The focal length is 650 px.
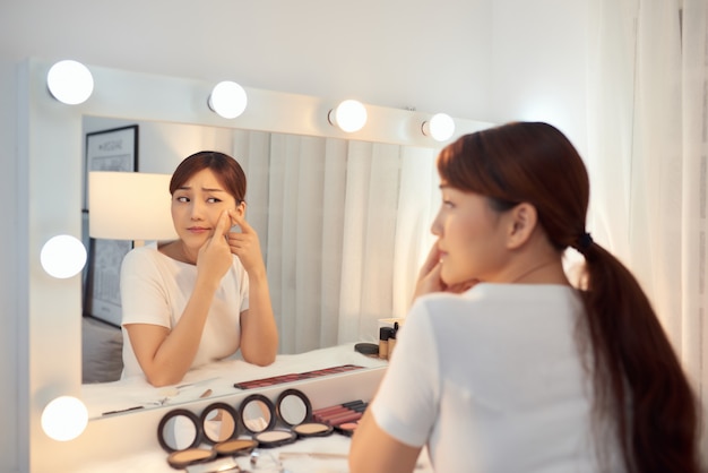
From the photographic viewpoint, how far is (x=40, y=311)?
1.18 m

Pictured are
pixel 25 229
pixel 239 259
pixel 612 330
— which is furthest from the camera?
pixel 239 259

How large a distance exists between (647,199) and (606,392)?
941 millimetres

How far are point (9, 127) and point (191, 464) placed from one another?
72 cm

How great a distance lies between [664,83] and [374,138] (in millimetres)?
715

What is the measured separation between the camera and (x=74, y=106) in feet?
3.90

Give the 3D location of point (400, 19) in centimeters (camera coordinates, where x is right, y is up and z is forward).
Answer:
(13, 59, 177)

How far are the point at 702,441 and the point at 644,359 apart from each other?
2.77 feet

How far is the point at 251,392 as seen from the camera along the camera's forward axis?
143cm

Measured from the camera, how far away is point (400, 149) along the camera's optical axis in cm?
169

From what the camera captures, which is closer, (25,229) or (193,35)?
(25,229)

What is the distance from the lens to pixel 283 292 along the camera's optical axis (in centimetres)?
149

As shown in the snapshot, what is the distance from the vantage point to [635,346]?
84cm

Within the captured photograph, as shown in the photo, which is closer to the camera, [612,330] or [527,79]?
[612,330]

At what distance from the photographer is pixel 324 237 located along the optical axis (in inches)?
61.8

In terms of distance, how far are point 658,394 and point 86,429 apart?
100 centimetres

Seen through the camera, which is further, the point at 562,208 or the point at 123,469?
the point at 123,469

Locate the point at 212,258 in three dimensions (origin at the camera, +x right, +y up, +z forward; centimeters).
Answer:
(-30, -5, 135)

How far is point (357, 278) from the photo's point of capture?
64.7 inches

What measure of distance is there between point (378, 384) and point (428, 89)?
828 millimetres

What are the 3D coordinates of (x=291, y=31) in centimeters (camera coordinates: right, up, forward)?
(-15, 49, 155)

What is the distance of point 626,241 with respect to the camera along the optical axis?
165 cm

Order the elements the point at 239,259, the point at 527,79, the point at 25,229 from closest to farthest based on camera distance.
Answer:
1. the point at 25,229
2. the point at 239,259
3. the point at 527,79
